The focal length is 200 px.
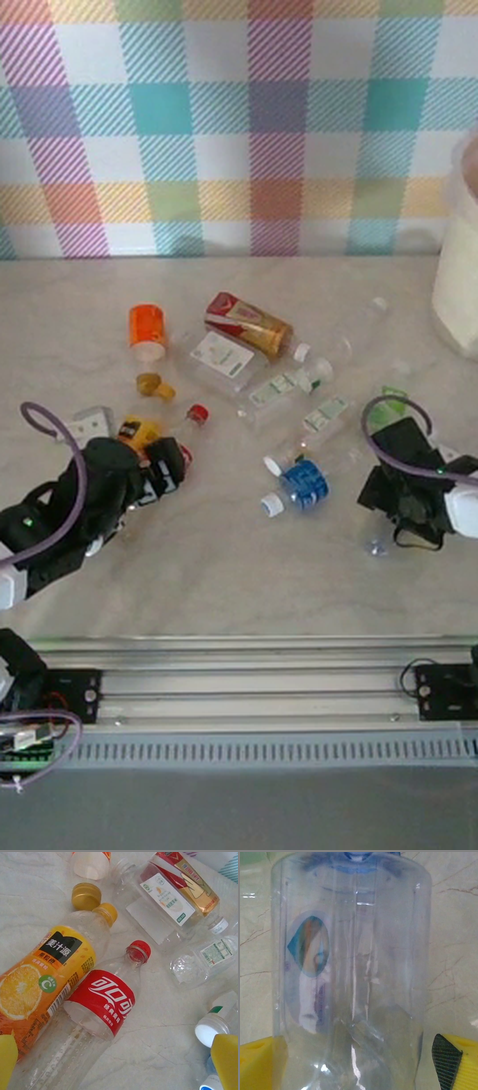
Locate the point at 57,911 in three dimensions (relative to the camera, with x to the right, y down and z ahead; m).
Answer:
(-0.085, -0.082, 0.267)

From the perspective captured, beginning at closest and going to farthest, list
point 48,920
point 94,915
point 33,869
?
point 94,915, point 48,920, point 33,869

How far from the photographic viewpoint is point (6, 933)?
0.737 feet

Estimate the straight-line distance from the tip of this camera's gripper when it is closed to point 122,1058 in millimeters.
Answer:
152

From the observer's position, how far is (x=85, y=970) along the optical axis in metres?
0.202

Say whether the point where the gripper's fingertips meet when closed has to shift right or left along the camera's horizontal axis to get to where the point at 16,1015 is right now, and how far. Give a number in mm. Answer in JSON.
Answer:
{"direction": "left", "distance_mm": 75}

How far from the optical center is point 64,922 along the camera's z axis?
204mm

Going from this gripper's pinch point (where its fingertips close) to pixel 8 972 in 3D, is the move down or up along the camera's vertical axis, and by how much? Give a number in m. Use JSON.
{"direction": "up", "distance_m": 0.034}

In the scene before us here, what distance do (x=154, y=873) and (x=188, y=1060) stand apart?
0.283m

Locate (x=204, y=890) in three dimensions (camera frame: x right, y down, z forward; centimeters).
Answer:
(14.4, -13.7, 33.4)

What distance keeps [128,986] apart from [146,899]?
0.490ft

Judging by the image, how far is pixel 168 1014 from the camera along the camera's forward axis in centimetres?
28.1

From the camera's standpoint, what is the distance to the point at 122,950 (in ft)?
0.953

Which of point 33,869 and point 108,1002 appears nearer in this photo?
point 108,1002

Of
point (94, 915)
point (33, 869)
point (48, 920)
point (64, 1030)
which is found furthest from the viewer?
point (33, 869)

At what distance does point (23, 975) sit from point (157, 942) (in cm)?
22.1

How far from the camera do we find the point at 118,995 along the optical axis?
0.615 ft

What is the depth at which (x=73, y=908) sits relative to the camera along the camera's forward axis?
11.06 inches

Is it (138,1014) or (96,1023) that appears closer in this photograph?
(96,1023)

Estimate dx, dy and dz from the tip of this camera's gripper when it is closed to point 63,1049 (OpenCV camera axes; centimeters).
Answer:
(-4.6, 3.2, 7.3)

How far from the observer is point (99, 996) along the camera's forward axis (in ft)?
0.590

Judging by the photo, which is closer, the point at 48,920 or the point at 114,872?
the point at 48,920

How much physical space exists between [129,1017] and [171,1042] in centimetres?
7.0

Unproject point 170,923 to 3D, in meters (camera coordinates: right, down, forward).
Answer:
(0.074, -0.068, 0.281)

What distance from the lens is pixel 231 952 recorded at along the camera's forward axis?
306mm

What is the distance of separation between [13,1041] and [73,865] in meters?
0.280

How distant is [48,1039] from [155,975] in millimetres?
185
